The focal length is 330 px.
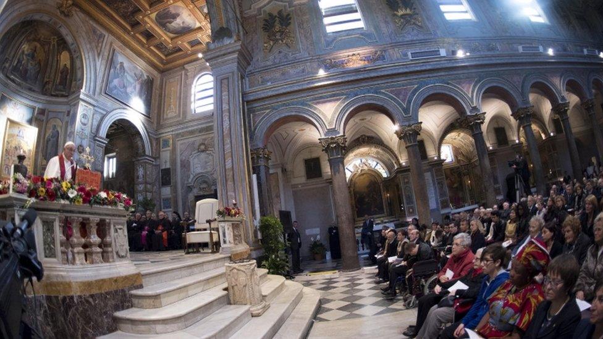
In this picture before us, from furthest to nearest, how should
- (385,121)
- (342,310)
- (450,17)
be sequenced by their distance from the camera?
(385,121), (450,17), (342,310)

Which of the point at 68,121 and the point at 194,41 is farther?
the point at 194,41

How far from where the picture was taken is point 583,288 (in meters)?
2.72

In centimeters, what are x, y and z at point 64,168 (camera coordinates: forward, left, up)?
(455, 332, 1)

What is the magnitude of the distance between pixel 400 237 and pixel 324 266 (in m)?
5.11

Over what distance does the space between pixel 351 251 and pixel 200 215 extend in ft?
15.4

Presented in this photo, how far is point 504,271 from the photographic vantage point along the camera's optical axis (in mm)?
2703

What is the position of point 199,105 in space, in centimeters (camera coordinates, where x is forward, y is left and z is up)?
(1461, 457, 286)

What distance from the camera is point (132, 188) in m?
13.8

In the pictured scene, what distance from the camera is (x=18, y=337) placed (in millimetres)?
1697

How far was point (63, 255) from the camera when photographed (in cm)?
331

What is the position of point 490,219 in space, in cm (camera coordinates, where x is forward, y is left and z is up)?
(800, -466, -123)

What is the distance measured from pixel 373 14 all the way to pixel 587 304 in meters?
11.9

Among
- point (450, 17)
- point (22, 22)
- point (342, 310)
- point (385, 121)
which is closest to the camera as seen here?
point (342, 310)

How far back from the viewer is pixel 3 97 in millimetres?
9781

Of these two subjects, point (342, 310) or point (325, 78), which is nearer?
point (342, 310)

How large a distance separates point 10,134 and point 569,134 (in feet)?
62.7

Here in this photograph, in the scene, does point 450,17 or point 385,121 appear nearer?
point 450,17

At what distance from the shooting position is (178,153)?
1416cm

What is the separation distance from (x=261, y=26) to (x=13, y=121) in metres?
8.65

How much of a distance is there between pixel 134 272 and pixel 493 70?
41.1 ft

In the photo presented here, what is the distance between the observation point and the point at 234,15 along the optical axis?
11297 mm

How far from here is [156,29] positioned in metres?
13.4
